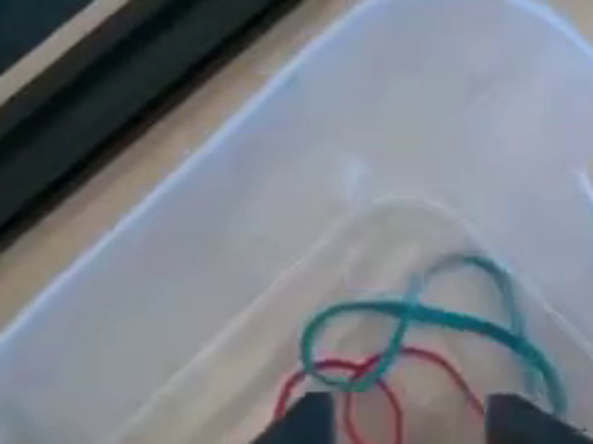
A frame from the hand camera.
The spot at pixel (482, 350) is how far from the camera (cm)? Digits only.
18.2
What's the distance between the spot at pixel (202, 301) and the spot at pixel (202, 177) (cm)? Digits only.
3.0
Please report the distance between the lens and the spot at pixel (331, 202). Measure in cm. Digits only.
19.2
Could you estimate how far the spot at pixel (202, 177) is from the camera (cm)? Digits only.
19.4
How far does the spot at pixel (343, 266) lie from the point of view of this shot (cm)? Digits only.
18.8
